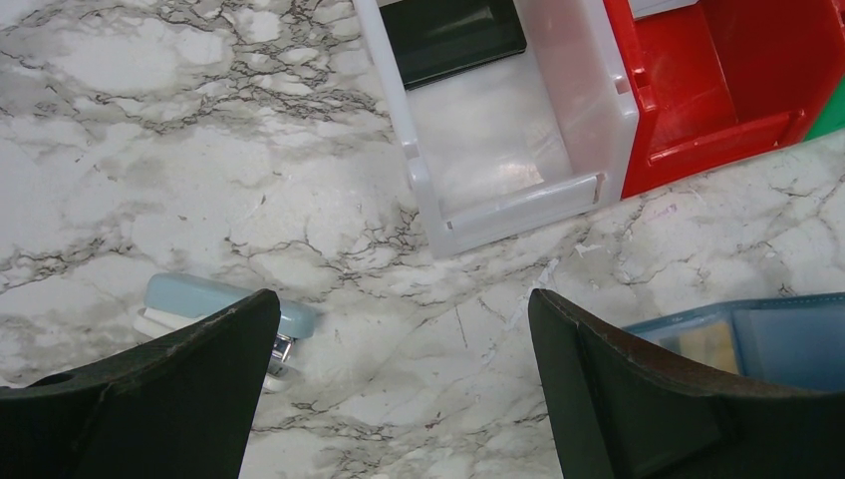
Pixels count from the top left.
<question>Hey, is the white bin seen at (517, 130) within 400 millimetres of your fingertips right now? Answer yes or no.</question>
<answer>Yes</answer>
